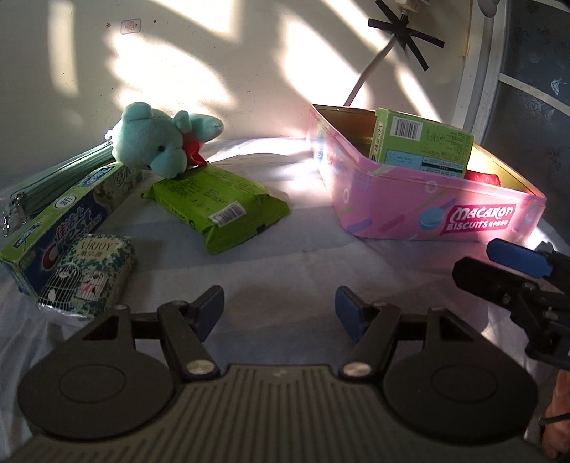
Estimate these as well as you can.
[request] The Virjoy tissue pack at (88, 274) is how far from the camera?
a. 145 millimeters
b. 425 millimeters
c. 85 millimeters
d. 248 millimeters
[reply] a. 145 millimeters
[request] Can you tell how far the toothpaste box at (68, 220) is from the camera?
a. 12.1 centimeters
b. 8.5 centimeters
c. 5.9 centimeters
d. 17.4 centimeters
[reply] d. 17.4 centimeters
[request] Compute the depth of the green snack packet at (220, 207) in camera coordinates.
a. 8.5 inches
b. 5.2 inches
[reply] a. 8.5 inches
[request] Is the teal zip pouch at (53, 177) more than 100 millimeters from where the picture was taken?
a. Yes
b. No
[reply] a. Yes
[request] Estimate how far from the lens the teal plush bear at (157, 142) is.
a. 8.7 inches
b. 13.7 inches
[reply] a. 8.7 inches
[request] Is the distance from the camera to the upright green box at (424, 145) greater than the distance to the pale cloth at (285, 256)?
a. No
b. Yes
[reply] b. Yes
